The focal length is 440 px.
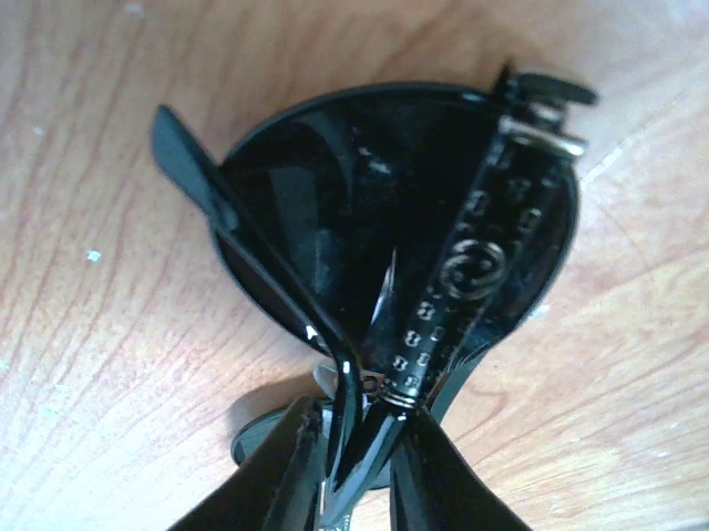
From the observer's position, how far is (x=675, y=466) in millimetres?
125

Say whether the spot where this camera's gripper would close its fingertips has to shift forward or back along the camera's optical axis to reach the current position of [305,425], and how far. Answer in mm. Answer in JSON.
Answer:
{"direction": "back", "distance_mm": 18}

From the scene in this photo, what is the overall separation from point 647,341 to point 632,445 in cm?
5.0

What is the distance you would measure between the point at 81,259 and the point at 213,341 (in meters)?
0.032

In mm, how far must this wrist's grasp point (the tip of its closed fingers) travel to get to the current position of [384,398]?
19

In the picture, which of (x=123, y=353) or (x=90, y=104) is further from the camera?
(x=123, y=353)

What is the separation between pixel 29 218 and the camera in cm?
7.8

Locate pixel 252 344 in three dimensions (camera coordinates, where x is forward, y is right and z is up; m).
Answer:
(0.100, -0.023, -0.019)

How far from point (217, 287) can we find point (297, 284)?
2.3 centimetres

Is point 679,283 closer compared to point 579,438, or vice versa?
point 679,283

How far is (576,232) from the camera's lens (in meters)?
0.068

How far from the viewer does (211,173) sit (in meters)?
0.062

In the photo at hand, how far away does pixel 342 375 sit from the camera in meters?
0.080

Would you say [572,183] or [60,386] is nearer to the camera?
[572,183]

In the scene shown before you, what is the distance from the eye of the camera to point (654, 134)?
2.24 inches

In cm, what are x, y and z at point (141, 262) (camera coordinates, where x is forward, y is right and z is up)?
(8.4, -4.1, 0.0)

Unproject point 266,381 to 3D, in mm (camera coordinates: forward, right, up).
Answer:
(111, -22, -30)

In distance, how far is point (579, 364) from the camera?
3.70 inches

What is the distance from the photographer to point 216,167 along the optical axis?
6.3cm

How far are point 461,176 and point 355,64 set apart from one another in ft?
0.068

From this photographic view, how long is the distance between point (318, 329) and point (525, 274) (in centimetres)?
3.6

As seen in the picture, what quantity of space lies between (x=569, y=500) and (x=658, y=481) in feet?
0.098

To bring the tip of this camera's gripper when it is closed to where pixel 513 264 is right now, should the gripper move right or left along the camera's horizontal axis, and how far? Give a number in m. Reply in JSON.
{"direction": "right", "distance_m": 0.023}

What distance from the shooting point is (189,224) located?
0.076 m

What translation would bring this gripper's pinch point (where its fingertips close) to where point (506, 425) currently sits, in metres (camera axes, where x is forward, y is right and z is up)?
(0.020, 0.040, -0.011)
